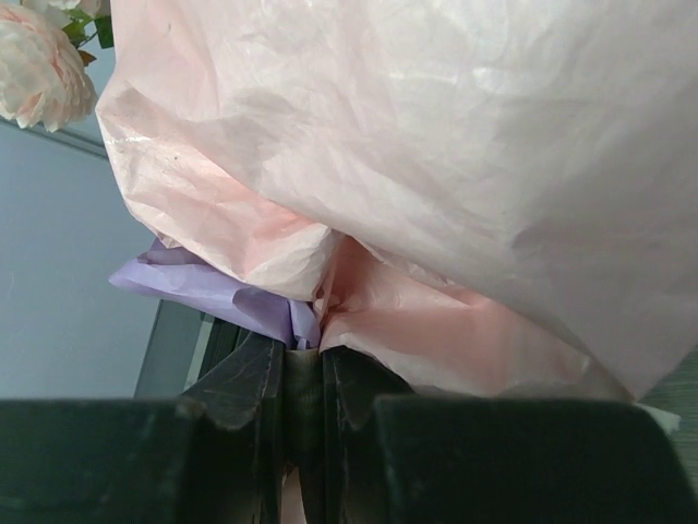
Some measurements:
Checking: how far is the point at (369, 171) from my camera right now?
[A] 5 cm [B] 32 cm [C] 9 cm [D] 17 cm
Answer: C
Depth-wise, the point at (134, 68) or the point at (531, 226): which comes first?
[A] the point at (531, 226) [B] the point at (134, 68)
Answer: A
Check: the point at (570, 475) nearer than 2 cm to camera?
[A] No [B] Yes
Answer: A
